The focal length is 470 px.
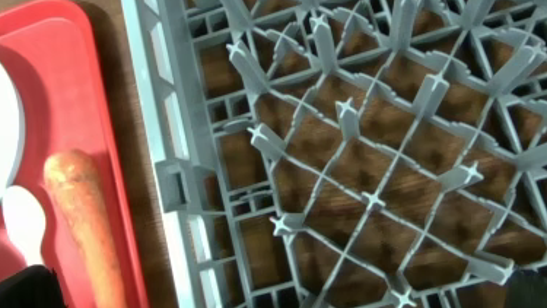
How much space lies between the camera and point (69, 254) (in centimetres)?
37.7

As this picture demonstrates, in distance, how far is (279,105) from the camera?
0.356m

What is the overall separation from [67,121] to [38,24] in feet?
0.322

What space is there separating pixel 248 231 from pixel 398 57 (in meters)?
0.168

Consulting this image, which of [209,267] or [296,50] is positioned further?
[296,50]

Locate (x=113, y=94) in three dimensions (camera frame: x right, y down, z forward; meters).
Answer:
(-0.133, -0.050, 0.392)

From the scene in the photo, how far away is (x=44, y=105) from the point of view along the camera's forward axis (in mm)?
401

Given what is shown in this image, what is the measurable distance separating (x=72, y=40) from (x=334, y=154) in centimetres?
24.8

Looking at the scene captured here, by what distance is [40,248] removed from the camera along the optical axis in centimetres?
37.7

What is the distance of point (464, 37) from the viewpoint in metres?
0.330

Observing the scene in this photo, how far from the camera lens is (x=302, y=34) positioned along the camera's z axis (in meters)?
0.353

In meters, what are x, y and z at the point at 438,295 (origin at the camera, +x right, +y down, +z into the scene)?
(0.108, 0.092, 0.314)

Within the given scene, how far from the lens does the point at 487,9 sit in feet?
0.984

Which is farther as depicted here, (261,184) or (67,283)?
(67,283)

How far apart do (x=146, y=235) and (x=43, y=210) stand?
89 millimetres

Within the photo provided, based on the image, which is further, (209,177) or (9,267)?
(9,267)

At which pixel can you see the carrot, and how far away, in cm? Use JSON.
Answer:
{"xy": [88, 237], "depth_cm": 35.0}

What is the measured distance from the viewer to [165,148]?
0.886 ft
